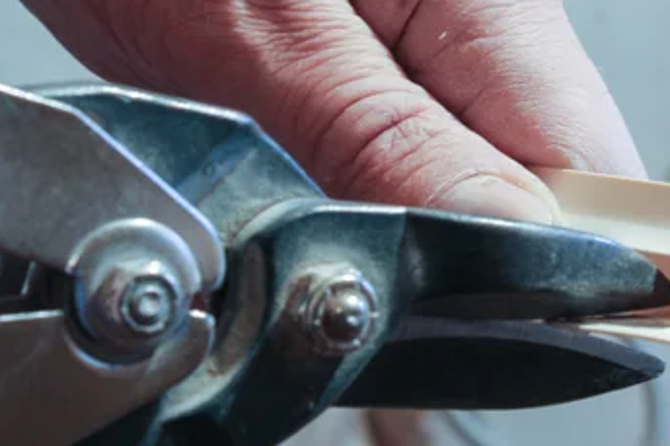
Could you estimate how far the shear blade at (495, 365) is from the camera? 40.7 centimeters.
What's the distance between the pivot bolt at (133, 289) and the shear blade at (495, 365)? 8.1 centimeters.
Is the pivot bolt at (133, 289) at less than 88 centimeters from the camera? Yes.
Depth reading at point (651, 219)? 42.1 centimeters.
